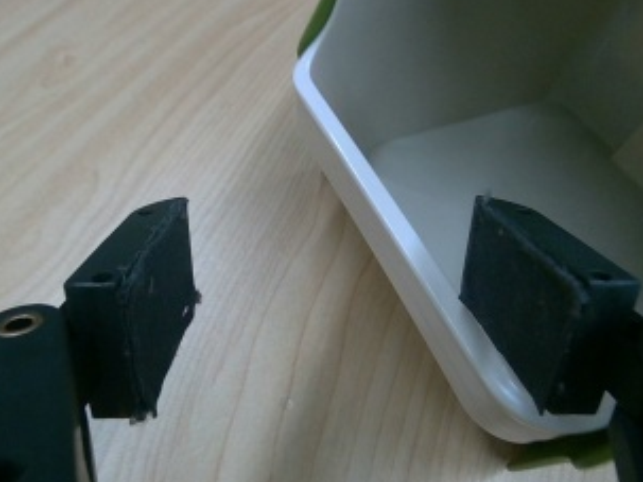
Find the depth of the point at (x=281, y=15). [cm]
29.7 centimeters
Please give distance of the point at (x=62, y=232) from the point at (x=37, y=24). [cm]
16.3 centimeters
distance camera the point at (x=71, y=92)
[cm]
23.8 centimeters
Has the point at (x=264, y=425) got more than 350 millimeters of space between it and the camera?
no
